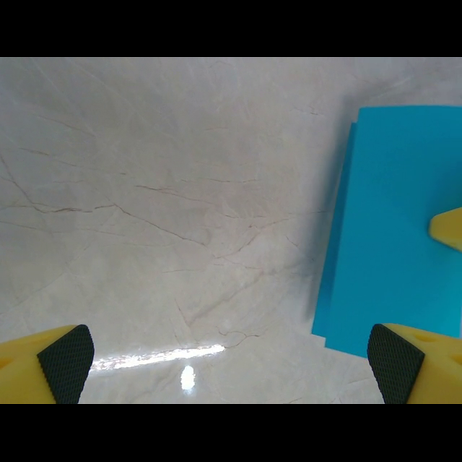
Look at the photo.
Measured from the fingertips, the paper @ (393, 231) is 0.166 m away.
